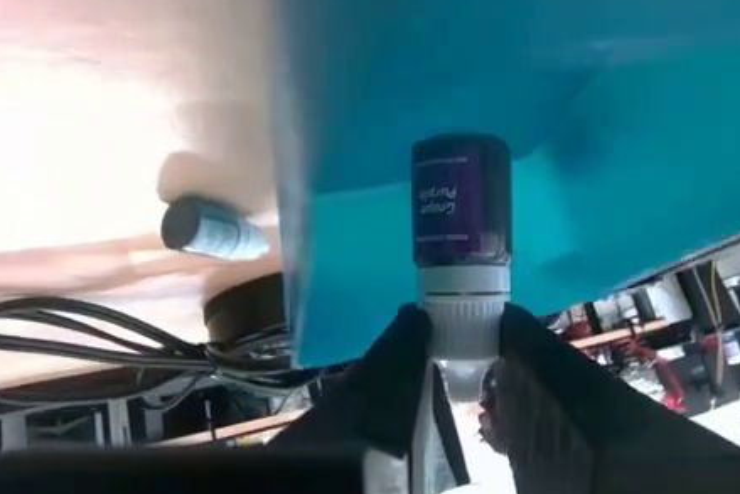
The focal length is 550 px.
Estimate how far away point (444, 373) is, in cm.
9.5
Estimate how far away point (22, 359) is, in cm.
35.9
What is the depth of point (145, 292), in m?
0.292
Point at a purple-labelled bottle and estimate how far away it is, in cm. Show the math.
Location: (459, 159)
Endpoints: (460, 133), (465, 400)
Size in the image = √((465 − 460)² + (400 − 133)²) = 267 px
Real size ≈ 4.8 cm
Depth = focal length × real size ÷ size in the image = 550 × 4.8 ÷ 267 = 9.9 cm
